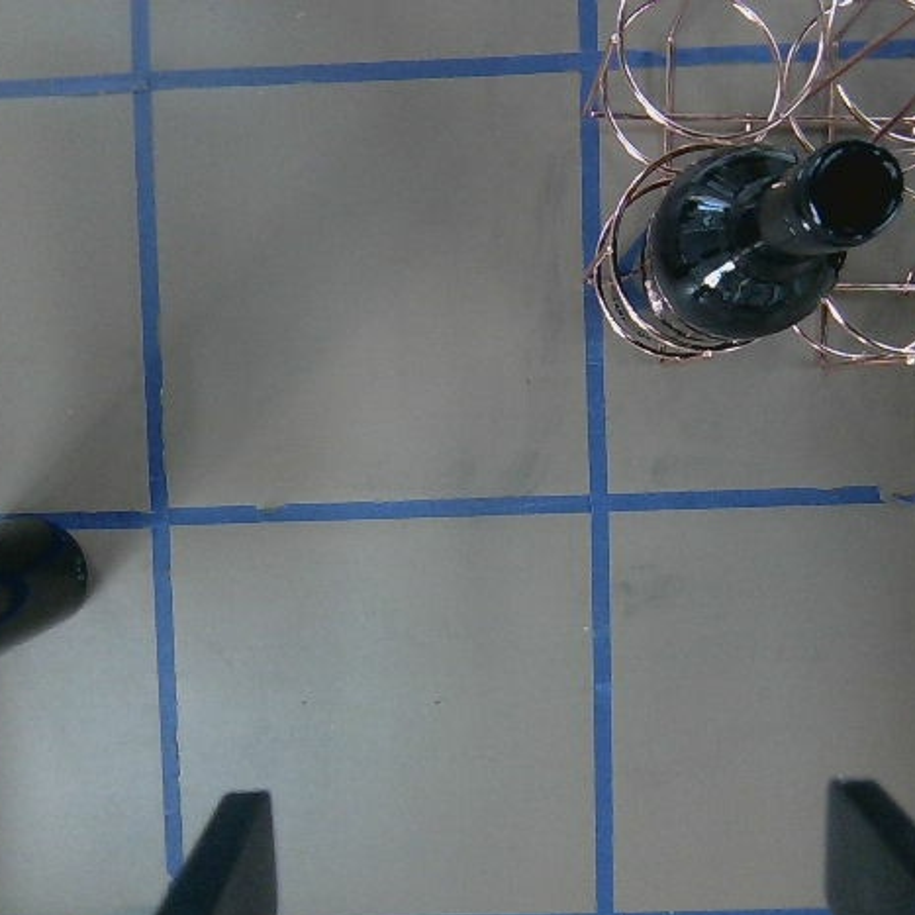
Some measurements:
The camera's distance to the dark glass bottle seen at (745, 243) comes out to 30.0 cm.
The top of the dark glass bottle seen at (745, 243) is 25.4 cm above the table.
